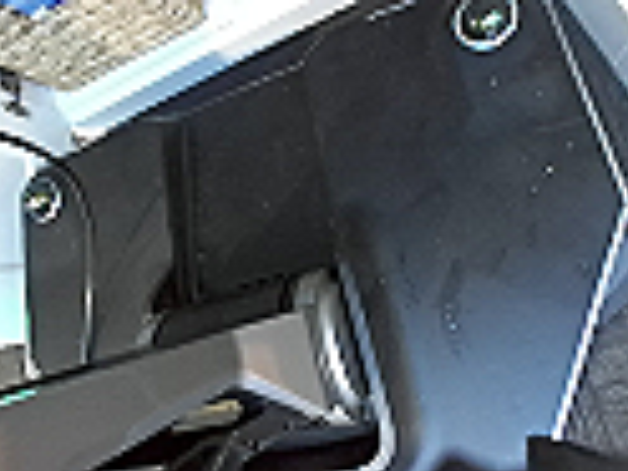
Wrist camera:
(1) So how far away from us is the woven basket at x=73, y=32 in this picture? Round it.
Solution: Around 65 centimeters.
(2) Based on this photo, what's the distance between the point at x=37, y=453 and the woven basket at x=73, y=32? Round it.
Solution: Around 68 centimeters.
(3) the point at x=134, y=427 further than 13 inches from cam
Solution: No.
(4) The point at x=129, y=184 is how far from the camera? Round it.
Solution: Around 53 centimeters.
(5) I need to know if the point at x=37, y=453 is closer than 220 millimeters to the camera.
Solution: Yes.
